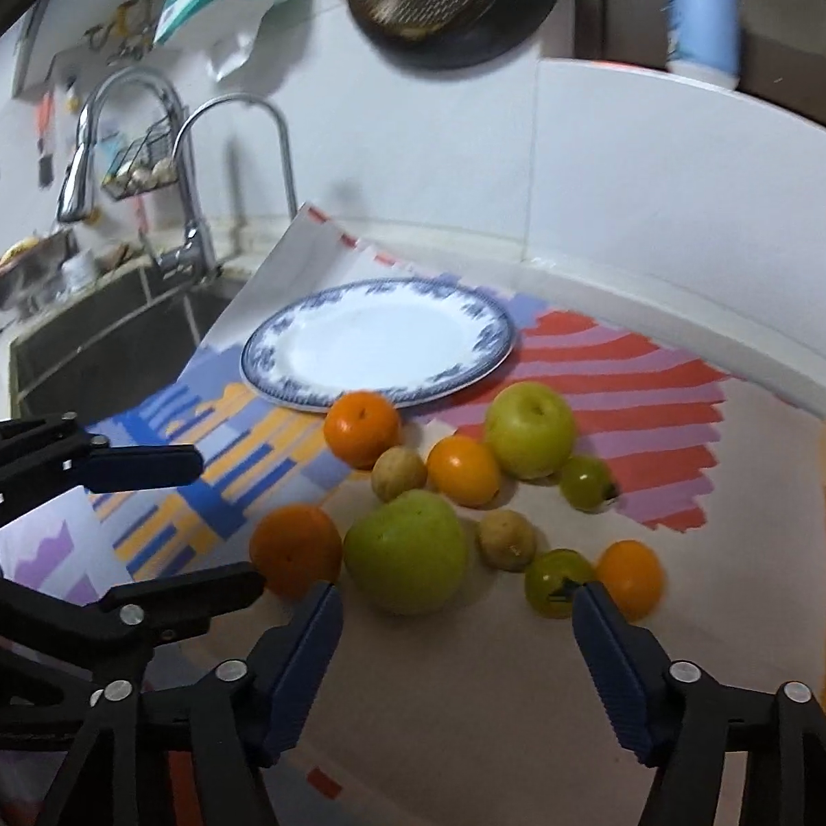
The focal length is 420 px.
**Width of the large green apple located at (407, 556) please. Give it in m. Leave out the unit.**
0.046

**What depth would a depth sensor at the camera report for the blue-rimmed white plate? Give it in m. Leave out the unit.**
0.327

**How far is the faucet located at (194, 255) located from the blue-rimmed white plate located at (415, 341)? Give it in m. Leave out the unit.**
0.461

